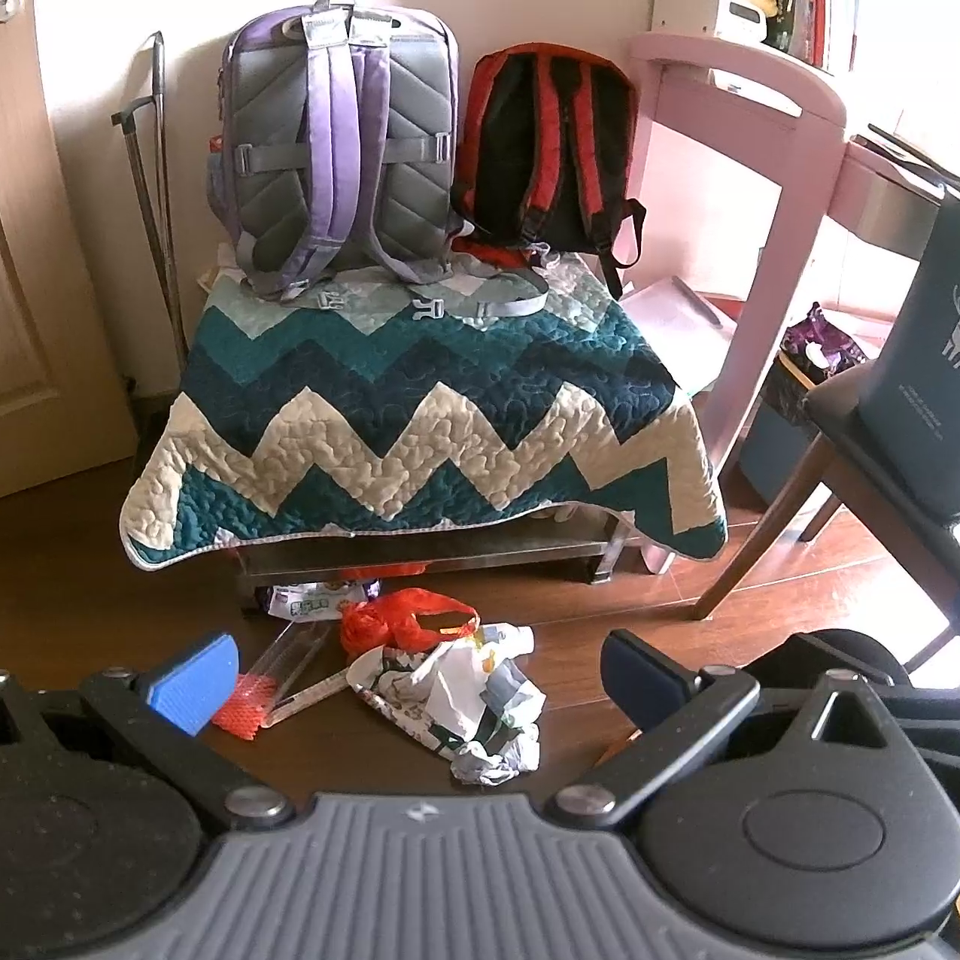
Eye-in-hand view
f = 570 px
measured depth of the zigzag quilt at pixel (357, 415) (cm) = 58
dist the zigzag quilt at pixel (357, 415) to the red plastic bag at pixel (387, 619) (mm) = 342
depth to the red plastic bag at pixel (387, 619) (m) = 0.80
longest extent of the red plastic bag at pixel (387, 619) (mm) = 195
